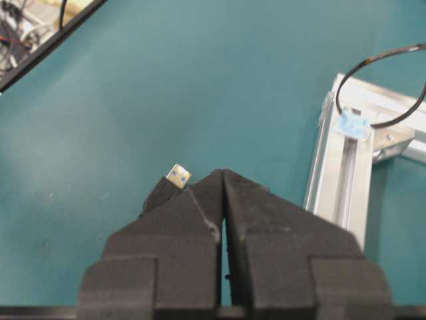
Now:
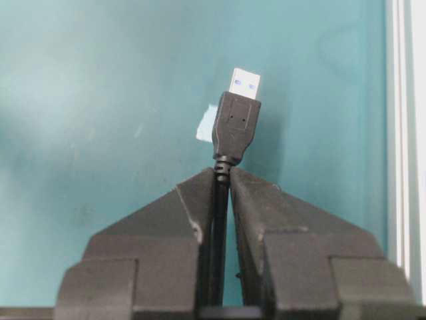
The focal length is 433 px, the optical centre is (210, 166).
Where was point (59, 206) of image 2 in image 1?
[26, 236]
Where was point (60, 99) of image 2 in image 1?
[53, 160]
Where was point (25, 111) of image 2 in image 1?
[24, 163]
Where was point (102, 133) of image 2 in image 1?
[77, 191]
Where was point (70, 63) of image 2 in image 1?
[69, 137]
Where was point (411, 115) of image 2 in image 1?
hidden
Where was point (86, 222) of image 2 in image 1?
[43, 253]
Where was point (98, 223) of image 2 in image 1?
[53, 255]
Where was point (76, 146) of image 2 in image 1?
[54, 196]
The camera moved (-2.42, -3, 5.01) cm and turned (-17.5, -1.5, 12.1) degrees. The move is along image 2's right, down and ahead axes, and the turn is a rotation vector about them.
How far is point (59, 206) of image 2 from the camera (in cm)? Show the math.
Same point in image 1: (26, 236)
Lens distortion: small
Corrected for the turn = (26, 236) rotated by (17.5, 1.5, -12.1) degrees = (46, 139)
Disparity in y = 139 - 206 = -67 px
Pixels from centre = 139 - 166 = -27 px
Depth = (focal length * move down - pixels from centre * move ahead) / disparity = (433 * (-3) - (-27) * 5.01) / (-67) = (-1299 - (-135.27)) / (-67) = -1163.73 / (-67) = 17.4 cm
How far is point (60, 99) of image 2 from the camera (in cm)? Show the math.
Same point in image 1: (53, 160)
Lens distortion: small
Corrected for the turn = (53, 160) rotated by (17.5, 1.5, -12.1) degrees = (48, 59)
Disparity in y = 59 - 99 = -40 px
Pixels from centre = 59 - 166 = -107 px
Depth = (focal length * move down - pixels from centre * move ahead) / disparity = (433 * (-3) - (-107) * 5.01) / (-40) = (-1299 - (-536.07)) / (-40) = -762.93 / (-40) = 19.1 cm
